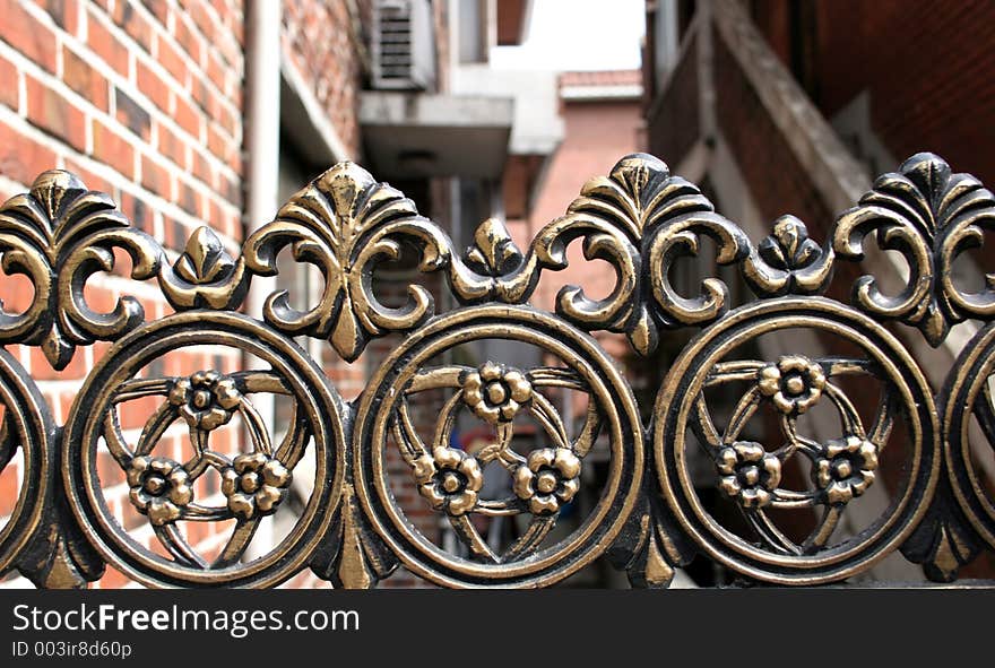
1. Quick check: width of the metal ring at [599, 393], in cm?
14.0 centimetres wide.
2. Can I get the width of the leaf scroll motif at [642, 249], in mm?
Somewhere near 86 millimetres.
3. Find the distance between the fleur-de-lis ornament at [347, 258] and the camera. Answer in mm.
Looks like 592 millimetres.
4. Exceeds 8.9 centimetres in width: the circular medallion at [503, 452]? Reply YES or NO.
YES
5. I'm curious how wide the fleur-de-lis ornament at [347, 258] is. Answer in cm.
Looks like 9.7 centimetres.
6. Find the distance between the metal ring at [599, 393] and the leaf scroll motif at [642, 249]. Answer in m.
Looks like 0.074 metres.
